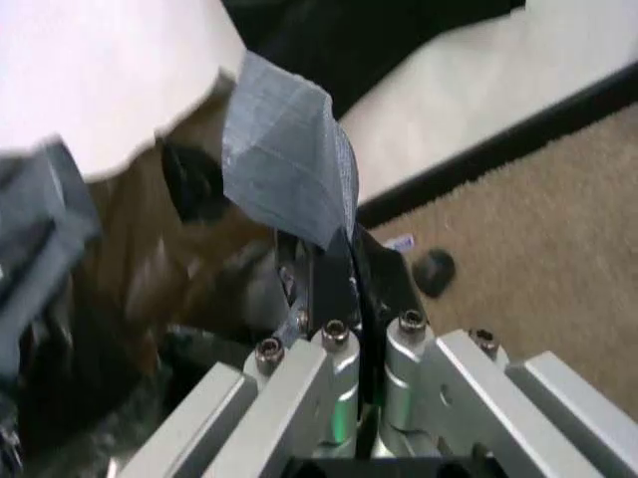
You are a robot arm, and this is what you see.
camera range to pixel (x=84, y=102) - 49.3 cm
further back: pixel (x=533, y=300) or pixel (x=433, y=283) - Pixel (x=433, y=283)
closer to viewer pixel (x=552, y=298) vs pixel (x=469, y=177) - Pixel (x=552, y=298)
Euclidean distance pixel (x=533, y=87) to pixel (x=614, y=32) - 9.3 cm
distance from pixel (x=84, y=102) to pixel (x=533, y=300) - 67.7 cm
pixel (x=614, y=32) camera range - 41.4 cm
